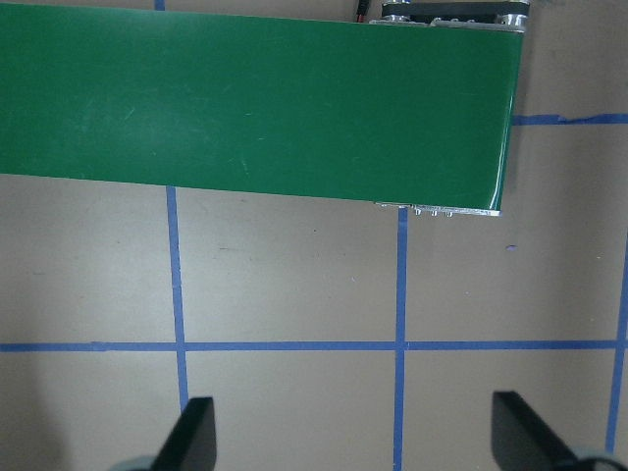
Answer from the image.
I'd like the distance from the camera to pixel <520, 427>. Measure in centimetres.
12.4 cm.
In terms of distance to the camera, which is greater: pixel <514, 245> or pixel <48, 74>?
Pixel <514, 245>.
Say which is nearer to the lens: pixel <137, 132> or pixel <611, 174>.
Pixel <137, 132>.
